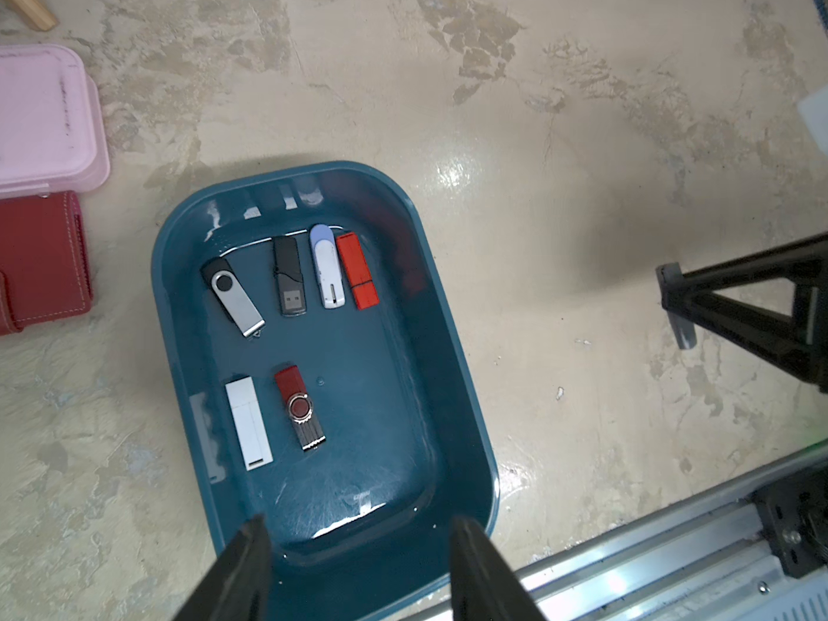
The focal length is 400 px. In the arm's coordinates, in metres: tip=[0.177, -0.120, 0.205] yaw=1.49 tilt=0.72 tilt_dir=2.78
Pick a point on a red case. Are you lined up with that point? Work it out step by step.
Red case: pixel (10, 243)
Spot straight below the gripper: (301, 454)
Offset right in the image: about -0.184 m
Offset up in the image: about 0.124 m
Image right, in the arm's axes = (cos(yaw), sin(yaw)) = (cos(1.49), sin(1.49)) = (0.081, 0.997)
Image up, in the arm's axes = (-sin(yaw), cos(yaw)) = (-0.997, 0.081)
Move = offset right * image right + offset up * image up = -0.184 * (0.081, 0.997) + 0.124 * (-0.997, 0.081) = (-0.139, -0.173) m
Target = tip + move = (0.177, -0.120) + (-0.139, -0.173) = (0.038, -0.293) m
Length of the move = sqrt((-0.139)^2 + (-0.173)^2) = 0.222 m
Lined up (within 0.02 m)? 0.222 >= 0.02, so no
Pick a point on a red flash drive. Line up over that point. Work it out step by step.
Red flash drive: pixel (355, 268)
Spot straight below the gripper: (301, 454)
Offset right in the image: about 0.036 m
Offset up in the image: about 0.126 m
Image right, in the arm's axes = (cos(yaw), sin(yaw)) = (cos(1.49), sin(1.49)) = (0.081, 0.997)
Image up, in the arm's axes = (-sin(yaw), cos(yaw)) = (-0.997, 0.081)
Move = offset right * image right + offset up * image up = 0.036 * (0.081, 0.997) + 0.126 * (-0.997, 0.081) = (-0.123, 0.046) m
Target = tip + move = (0.177, -0.120) + (-0.123, 0.046) = (0.054, -0.074) m
Length of the move = sqrt((-0.123)^2 + 0.046^2) = 0.131 m
Lined up to begin with (within 0.02 m)? 0.131 >= 0.02, so no
